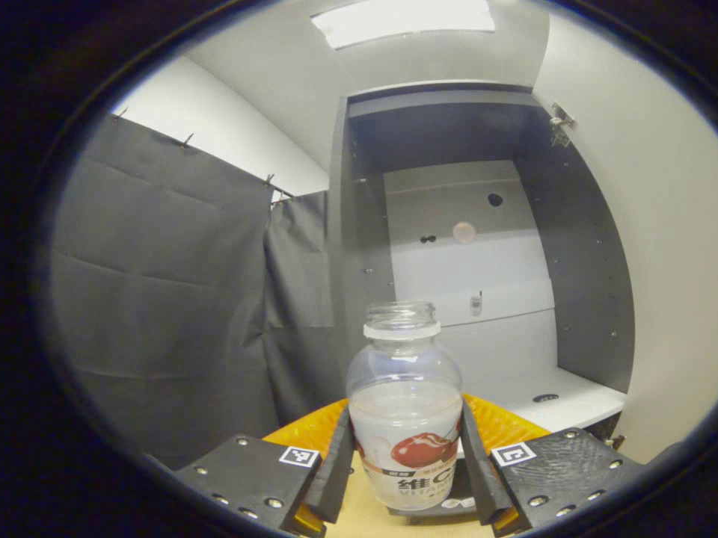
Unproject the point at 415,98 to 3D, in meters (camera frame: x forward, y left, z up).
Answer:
(0.328, -0.086, 0.363)

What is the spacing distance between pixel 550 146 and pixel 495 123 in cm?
12.8

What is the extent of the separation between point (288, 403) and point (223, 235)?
0.96 meters

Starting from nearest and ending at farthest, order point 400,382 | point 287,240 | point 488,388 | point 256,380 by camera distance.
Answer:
point 400,382 → point 488,388 → point 256,380 → point 287,240

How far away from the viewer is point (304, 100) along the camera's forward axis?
194.1 cm

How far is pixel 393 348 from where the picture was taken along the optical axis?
10.5cm

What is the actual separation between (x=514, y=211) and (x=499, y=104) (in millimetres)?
319

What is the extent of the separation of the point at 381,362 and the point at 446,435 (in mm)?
56

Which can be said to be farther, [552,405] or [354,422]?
[552,405]

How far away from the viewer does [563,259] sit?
1.185 feet

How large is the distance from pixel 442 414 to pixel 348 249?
0.24m

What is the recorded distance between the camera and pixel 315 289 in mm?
1106

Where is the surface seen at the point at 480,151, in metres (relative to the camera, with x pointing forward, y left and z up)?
(0.491, -0.300, 0.353)

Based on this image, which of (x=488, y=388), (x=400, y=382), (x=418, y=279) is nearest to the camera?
(x=400, y=382)

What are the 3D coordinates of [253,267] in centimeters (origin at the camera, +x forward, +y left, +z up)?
(116.4, 55.1, 1.2)

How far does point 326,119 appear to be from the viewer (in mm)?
2271

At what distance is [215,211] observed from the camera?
40.22 inches

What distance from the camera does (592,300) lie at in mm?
259

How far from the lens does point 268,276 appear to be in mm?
1190

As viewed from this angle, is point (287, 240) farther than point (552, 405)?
Yes

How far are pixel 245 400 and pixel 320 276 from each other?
757mm

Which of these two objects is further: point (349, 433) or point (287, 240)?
point (287, 240)

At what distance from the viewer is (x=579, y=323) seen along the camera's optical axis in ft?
1.00
